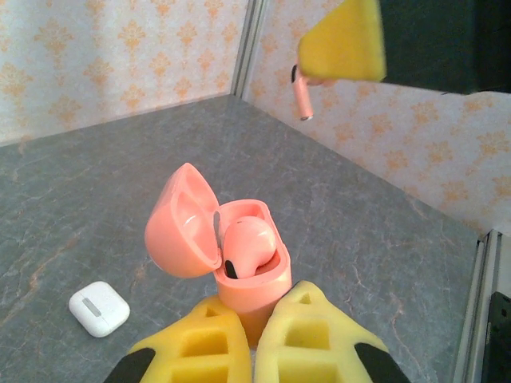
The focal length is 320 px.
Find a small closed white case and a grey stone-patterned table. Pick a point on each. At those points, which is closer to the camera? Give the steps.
Small closed white case: pixel (99, 308), depth ≈ 32.3 cm
Grey stone-patterned table: pixel (359, 239), depth ≈ 53.9 cm
Depths: 32.3 < 53.9
Answer: small closed white case
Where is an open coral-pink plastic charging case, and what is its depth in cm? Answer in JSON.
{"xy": [267, 286], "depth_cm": 7.8}
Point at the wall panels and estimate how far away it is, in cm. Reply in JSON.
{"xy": [96, 55], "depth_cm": 56.8}
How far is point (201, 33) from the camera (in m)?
0.73
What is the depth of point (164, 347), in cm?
6.4
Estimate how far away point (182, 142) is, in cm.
64.6
